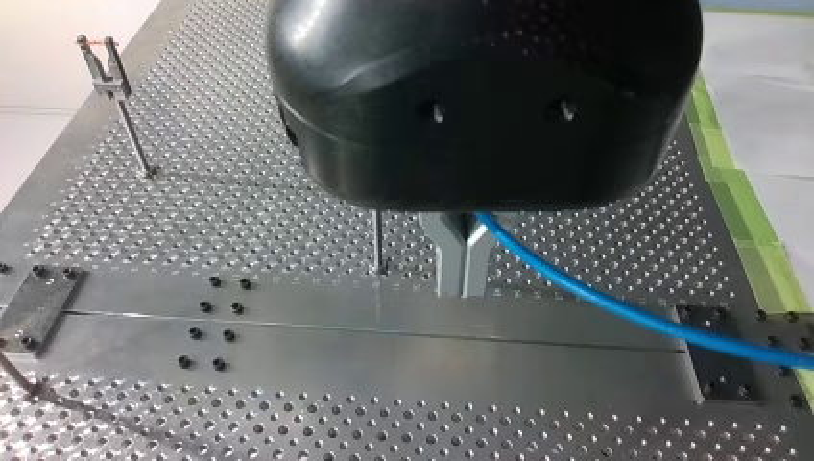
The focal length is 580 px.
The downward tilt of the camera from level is 46 degrees.
